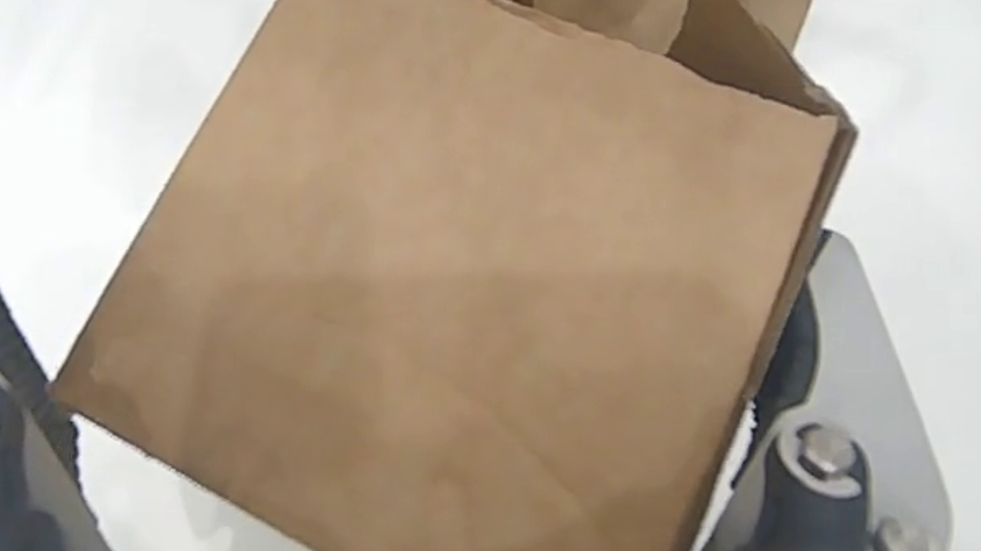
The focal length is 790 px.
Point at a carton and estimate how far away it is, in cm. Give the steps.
Position in the image: (455, 295)
Endpoints: (255, 39), (774, 338)
Apparent size = √((774 - 255)² + (338 - 39)²) = 599 px
Real size ≈ 8.1 cm
Distance = focal length × real size / apparent size = 790 × 8.1 / 599 = 10.7 cm
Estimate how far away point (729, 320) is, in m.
0.097
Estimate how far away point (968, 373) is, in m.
0.164
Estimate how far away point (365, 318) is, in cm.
10.0
